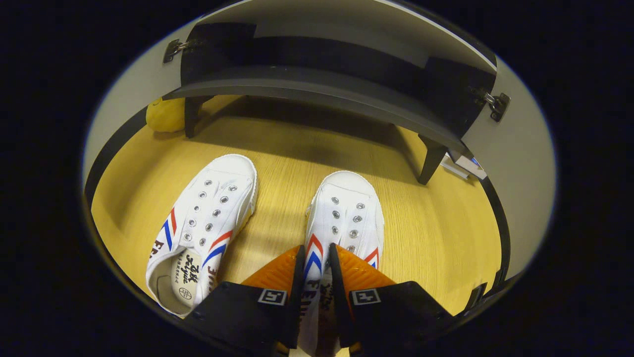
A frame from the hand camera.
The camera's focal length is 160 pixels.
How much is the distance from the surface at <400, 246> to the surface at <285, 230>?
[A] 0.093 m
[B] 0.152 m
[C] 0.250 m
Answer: [B] 0.152 m
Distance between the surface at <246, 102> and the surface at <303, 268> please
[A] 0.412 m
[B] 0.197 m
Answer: [A] 0.412 m
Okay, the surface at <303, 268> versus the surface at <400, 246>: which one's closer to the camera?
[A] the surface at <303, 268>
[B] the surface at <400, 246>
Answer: [A] the surface at <303, 268>
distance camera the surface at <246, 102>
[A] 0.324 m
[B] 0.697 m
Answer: [A] 0.324 m
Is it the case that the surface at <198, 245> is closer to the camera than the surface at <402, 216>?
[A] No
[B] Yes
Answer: [B] Yes
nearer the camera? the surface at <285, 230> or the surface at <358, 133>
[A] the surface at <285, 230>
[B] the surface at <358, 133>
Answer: [A] the surface at <285, 230>
